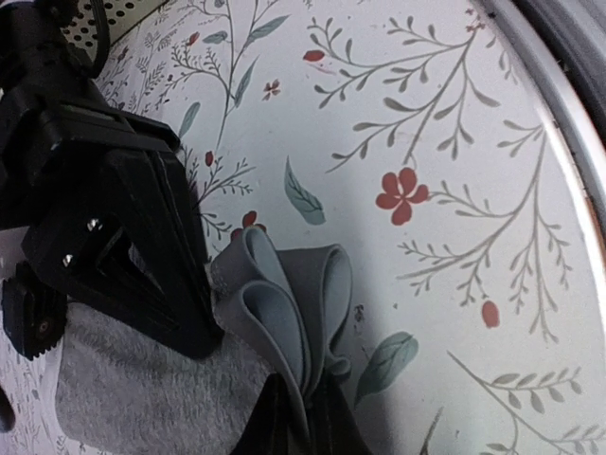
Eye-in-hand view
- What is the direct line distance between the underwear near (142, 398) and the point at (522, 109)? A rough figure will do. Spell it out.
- Twenty-one centimetres
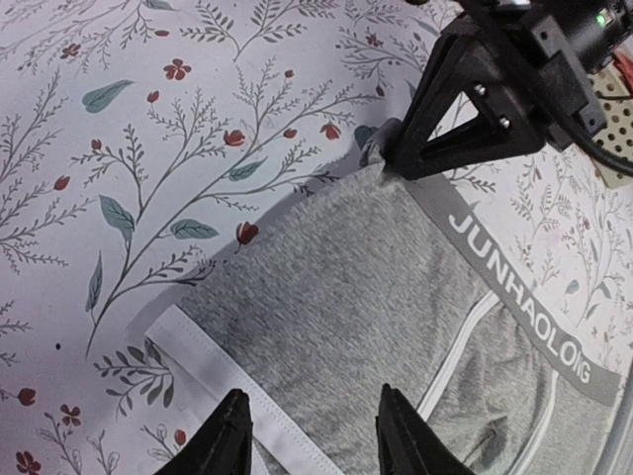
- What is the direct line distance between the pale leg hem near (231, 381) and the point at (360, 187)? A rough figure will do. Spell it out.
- Twelve centimetres
